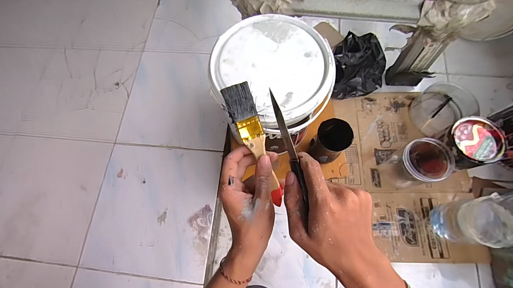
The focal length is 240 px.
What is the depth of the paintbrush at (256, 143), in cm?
29.9
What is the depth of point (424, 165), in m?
0.485
